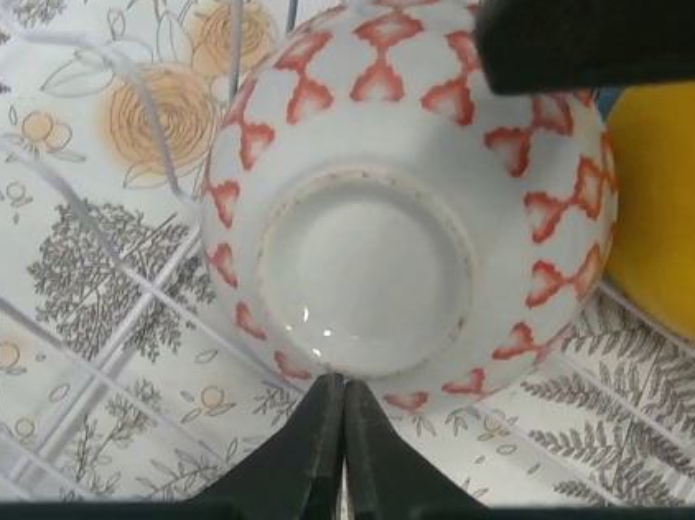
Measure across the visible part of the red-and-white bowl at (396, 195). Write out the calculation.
Actual span ≈ 9.8 cm
Opposite edges: (243, 86), (561, 331)
Span in pixels = √((561 − 243)² + (331 − 86)²) = 401 px
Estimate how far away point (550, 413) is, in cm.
23.2
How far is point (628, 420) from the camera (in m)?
0.23
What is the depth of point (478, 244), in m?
0.14
